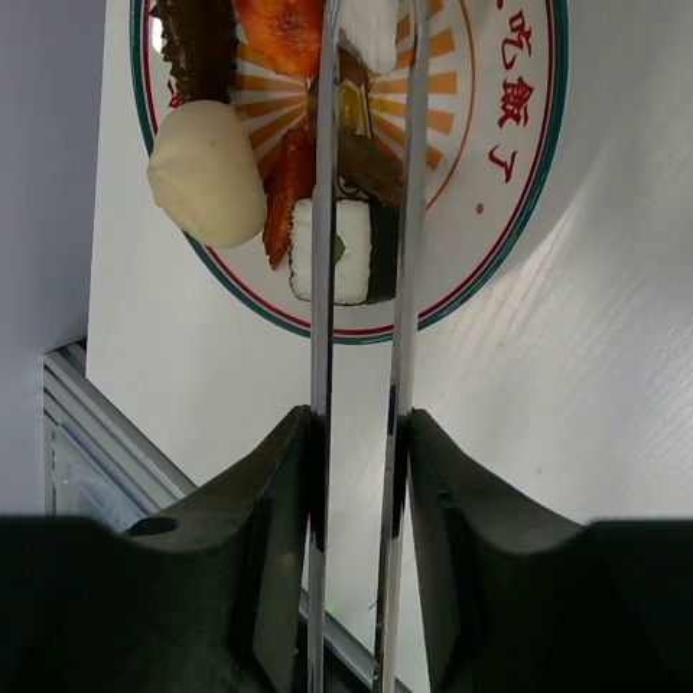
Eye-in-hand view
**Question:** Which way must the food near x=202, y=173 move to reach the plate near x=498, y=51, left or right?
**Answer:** right

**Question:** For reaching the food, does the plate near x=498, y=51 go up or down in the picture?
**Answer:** down

